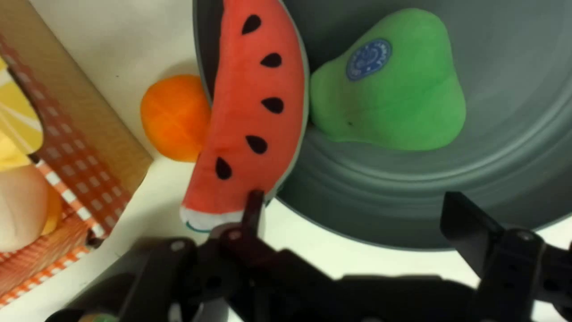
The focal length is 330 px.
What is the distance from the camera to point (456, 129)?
0.156 metres

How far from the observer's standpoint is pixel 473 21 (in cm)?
18.6

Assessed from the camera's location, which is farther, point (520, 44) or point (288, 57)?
point (520, 44)

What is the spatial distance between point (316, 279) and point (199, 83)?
15.2 cm

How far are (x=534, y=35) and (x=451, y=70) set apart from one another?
83 millimetres

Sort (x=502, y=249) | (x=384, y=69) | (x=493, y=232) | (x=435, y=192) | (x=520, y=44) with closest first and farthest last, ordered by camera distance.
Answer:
1. (x=502, y=249)
2. (x=493, y=232)
3. (x=384, y=69)
4. (x=520, y=44)
5. (x=435, y=192)

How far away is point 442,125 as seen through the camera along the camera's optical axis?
0.499 feet

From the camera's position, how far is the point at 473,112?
0.203 metres

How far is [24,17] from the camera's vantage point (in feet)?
0.678

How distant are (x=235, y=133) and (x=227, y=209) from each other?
3.7 centimetres

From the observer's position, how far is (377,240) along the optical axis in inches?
8.35

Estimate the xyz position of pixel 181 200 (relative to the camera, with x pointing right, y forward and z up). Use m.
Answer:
(-0.084, 0.261, -0.031)

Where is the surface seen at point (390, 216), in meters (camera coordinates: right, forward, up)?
(0.070, 0.220, -0.037)

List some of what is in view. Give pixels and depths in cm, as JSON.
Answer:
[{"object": "orange", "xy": [178, 117], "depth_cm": 19.4}, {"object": "watermelon slice", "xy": [254, 112], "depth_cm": 15.9}]

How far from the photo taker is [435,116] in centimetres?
14.9

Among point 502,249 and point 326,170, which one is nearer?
point 502,249

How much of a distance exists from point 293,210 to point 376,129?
7.9 cm

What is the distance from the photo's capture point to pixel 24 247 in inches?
10.89
